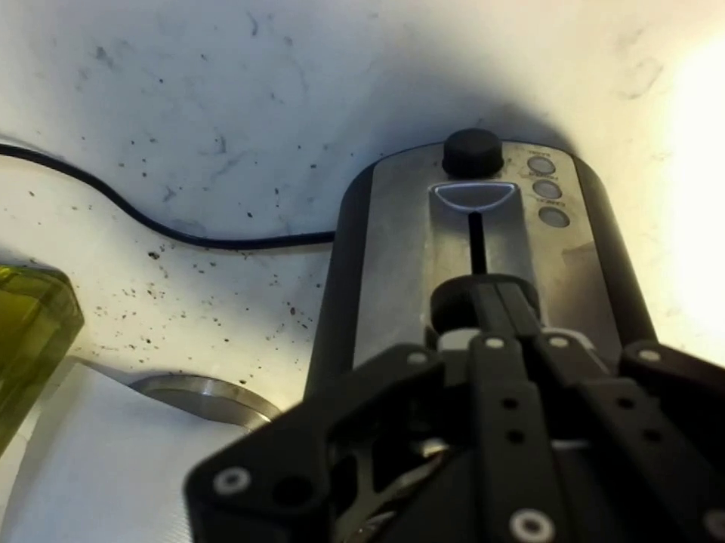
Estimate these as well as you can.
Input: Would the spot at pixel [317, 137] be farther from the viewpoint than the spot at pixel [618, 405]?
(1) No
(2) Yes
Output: 2
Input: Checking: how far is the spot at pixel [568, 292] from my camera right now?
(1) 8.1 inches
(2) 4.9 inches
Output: 1
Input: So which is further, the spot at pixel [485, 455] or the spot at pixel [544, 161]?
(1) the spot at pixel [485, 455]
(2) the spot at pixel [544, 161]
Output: 2
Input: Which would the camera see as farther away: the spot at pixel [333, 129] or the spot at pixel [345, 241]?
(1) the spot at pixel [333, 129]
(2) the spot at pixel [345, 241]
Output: 1
